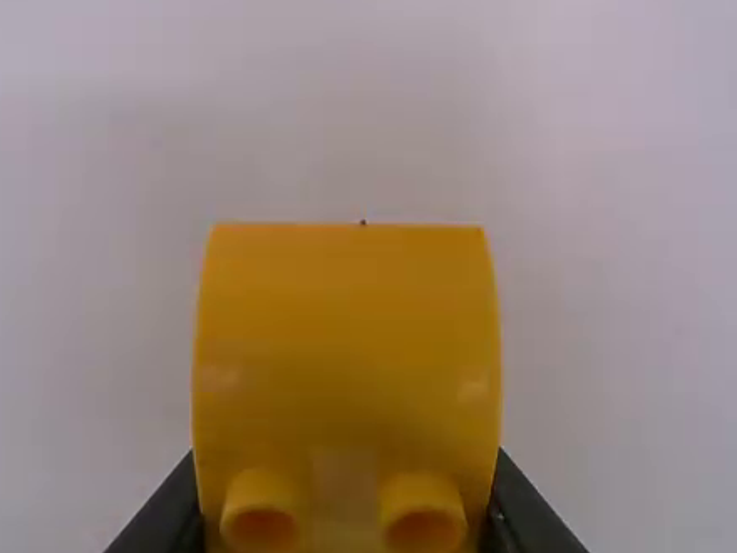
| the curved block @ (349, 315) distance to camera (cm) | 7.1 |
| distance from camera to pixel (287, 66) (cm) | 11.4 |
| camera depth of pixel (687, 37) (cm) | 10.8 |
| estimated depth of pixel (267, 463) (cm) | 7.1 |
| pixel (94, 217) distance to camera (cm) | 12.5 |
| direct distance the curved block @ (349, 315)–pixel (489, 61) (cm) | 6.2 |
